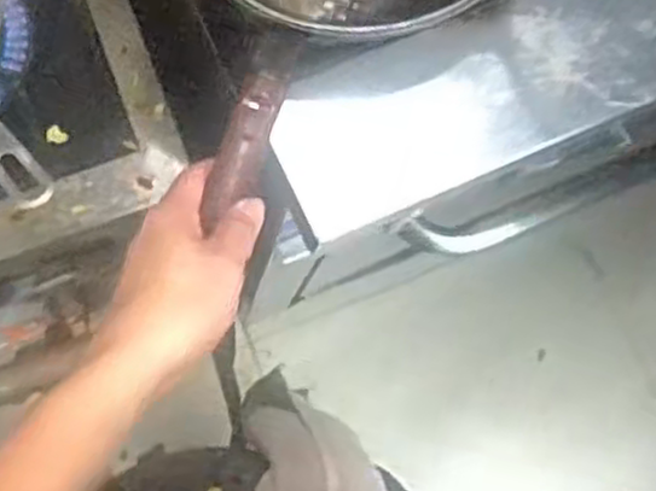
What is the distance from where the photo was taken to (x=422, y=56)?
0.712m

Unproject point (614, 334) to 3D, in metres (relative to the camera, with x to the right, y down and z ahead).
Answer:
(0.479, 0.146, 1.628)

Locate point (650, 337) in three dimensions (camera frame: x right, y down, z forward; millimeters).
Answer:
(538, 148, 1629)

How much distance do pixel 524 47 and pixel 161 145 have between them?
30.8cm

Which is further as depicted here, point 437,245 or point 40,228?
point 437,245

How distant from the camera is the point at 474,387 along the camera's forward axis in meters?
1.623

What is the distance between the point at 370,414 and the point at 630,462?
1.408 feet

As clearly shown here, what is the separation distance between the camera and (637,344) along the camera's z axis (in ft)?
5.330

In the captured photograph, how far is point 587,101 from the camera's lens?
700 mm

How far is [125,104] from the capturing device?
0.767 metres

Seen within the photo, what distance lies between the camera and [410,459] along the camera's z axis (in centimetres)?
159.8

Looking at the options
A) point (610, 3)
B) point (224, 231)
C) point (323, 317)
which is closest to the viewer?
point (224, 231)

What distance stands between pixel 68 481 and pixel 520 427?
4.223 feet

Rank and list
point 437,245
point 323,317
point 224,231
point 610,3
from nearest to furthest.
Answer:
point 224,231 < point 610,3 < point 437,245 < point 323,317

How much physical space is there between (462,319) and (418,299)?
0.085 metres

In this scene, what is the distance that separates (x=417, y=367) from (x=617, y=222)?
424 millimetres

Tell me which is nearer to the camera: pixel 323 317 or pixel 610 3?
pixel 610 3

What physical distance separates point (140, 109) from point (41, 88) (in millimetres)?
95

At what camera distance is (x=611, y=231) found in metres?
1.615

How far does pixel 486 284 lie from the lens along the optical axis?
63.96 inches

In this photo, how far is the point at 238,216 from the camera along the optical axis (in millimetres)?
532

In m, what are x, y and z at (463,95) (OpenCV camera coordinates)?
(0.104, -0.119, 0.714)

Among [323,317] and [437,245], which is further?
[323,317]
